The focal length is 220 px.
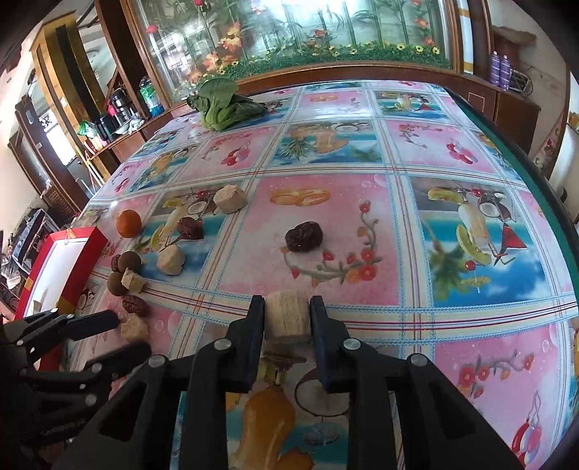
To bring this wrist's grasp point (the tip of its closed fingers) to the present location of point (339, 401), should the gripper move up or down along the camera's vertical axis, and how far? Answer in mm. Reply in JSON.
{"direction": "down", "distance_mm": 43}

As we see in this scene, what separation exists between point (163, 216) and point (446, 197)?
0.292 meters

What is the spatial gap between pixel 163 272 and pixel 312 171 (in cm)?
16.5

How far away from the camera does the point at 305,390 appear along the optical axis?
0.323ft

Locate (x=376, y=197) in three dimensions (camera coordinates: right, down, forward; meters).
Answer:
(0.074, -0.039, 0.171)

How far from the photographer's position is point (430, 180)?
169 millimetres

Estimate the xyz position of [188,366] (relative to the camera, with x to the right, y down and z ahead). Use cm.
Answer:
(-3.6, 4.5, 6.7)

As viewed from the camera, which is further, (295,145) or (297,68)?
(297,68)

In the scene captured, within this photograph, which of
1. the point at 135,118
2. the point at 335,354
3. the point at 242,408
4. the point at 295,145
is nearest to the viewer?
the point at 335,354

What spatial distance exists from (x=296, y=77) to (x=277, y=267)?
3.816 feet

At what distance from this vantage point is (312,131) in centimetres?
27.2

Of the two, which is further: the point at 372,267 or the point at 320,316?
the point at 372,267

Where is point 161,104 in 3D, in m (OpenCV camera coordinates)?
(-0.832, -0.927, 1.081)

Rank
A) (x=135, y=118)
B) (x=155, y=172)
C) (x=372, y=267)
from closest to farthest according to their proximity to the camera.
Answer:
(x=372, y=267) < (x=155, y=172) < (x=135, y=118)

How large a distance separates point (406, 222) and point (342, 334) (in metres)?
0.106

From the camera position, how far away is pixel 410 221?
5.86 inches

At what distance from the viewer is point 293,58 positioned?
0.877 m

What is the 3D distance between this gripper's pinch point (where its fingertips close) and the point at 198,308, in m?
0.066

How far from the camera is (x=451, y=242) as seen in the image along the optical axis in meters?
0.129

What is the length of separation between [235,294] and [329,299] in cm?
6.3

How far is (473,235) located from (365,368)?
14.1cm

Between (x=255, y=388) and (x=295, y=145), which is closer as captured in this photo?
(x=255, y=388)

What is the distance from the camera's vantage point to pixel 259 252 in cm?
16.3

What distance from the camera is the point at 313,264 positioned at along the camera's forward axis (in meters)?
0.147

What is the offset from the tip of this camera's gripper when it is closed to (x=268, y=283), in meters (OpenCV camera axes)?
(-0.013, -0.010, 0.016)

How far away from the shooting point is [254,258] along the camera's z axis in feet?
0.527

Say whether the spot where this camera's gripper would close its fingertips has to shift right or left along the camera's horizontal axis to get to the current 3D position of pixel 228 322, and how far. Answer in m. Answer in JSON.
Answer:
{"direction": "left", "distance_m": 0.039}
